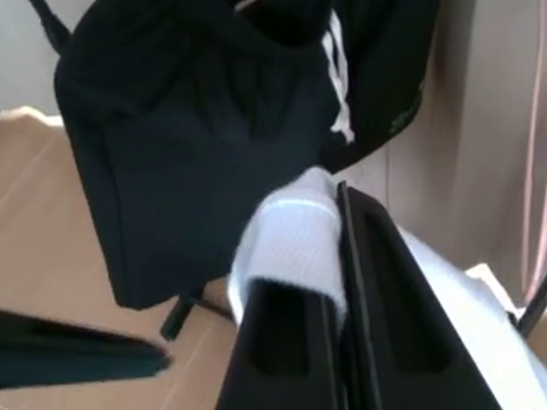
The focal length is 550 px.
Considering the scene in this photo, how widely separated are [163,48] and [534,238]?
845mm

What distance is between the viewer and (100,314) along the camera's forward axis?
1445mm

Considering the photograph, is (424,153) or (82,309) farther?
(82,309)

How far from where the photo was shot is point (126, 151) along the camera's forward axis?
0.53 meters

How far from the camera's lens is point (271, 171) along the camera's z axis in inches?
25.00

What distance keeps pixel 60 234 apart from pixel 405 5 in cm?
127.8

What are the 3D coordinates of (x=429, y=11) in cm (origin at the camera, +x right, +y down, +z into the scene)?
(18.6, -22.9, 65.3)

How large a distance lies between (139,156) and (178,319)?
930mm

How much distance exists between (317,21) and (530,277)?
0.86 metres

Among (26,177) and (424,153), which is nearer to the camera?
(424,153)

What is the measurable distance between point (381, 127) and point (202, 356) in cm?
82.9

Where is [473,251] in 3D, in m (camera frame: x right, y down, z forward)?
(0.451, 0.104, 1.219)

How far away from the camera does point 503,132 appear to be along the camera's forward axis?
86.6 cm

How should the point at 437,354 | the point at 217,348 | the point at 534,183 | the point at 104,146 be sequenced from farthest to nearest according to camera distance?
the point at 217,348, the point at 534,183, the point at 104,146, the point at 437,354

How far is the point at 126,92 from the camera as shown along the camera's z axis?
477mm

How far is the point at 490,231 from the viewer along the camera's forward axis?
1152mm

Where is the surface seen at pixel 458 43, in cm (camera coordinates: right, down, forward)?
(24.7, -21.5, 73.1)

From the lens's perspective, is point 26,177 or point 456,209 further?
point 26,177

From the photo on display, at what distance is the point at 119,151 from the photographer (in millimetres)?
522

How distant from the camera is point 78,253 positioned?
1559 millimetres

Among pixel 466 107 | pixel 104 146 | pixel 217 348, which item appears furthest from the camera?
pixel 217 348

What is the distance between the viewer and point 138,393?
1323 mm

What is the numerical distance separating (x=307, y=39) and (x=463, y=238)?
0.75 meters
